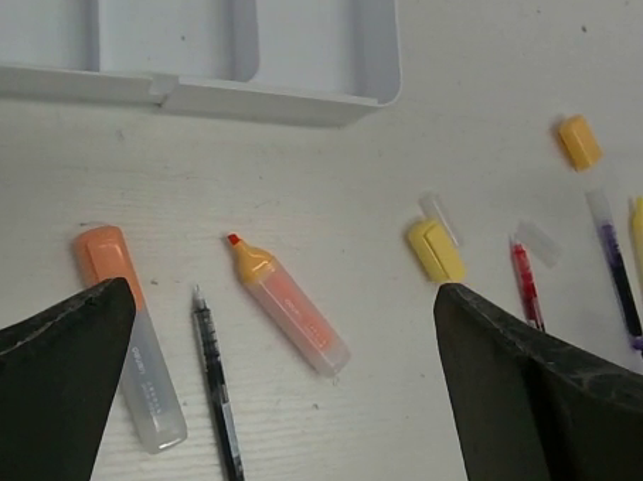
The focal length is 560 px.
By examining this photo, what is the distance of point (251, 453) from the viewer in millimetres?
313

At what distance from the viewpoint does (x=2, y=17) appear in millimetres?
264

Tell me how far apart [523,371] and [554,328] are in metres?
0.378

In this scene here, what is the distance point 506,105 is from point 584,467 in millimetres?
397

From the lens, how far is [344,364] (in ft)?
1.101

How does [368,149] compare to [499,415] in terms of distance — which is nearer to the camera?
[499,415]

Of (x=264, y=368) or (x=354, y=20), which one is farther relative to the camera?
(x=354, y=20)

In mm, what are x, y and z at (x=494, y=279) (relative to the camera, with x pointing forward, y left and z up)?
(411, -126, -28)

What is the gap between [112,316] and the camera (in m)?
0.137

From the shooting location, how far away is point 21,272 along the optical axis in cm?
26.4

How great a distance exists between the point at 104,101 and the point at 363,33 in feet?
0.561

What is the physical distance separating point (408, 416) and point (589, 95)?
1.038 ft

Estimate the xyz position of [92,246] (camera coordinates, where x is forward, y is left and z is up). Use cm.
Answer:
(26.7, 11.2, -0.3)

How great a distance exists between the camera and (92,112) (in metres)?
0.285

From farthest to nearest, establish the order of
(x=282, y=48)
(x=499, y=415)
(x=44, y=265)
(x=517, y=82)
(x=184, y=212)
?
1. (x=517, y=82)
2. (x=282, y=48)
3. (x=184, y=212)
4. (x=44, y=265)
5. (x=499, y=415)

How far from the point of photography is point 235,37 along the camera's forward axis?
32.3cm

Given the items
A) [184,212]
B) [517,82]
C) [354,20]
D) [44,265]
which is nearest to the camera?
[44,265]

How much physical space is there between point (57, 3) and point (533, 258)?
362 mm

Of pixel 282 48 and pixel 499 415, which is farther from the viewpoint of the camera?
pixel 282 48

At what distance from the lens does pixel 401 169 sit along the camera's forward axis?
0.378 meters

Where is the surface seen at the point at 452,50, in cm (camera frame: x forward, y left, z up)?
(40.8, -9.6, 14.0)

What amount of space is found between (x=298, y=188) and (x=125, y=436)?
168mm

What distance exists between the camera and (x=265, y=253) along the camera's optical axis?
315 millimetres
